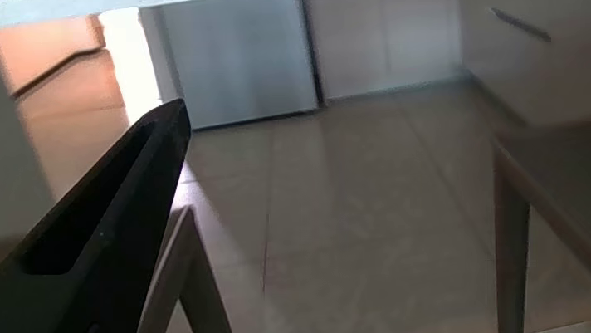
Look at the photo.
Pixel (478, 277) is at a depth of 1.3 metres.
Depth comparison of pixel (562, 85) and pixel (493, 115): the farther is pixel (493, 115).
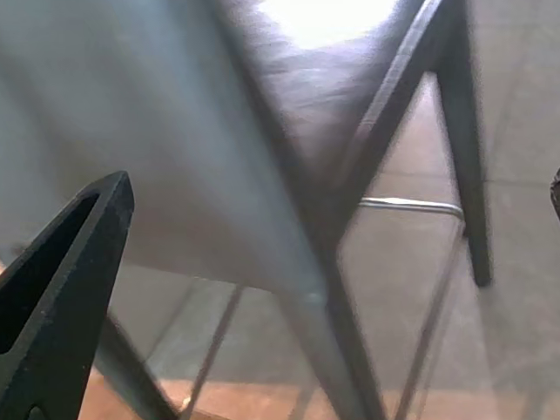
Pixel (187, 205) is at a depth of 0.3 metres.
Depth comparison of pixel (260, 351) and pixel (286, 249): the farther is pixel (260, 351).
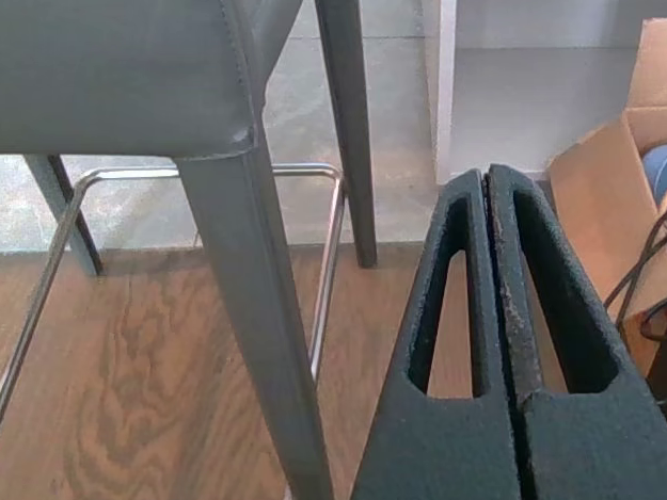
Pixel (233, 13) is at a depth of 0.3 metres.
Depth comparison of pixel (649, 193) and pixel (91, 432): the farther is pixel (91, 432).
